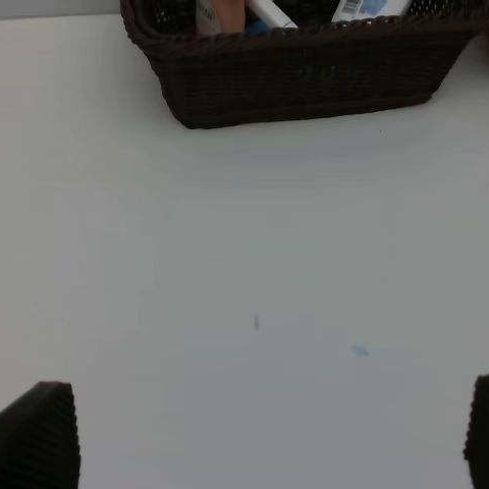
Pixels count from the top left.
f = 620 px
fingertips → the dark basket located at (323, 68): 37.9 cm
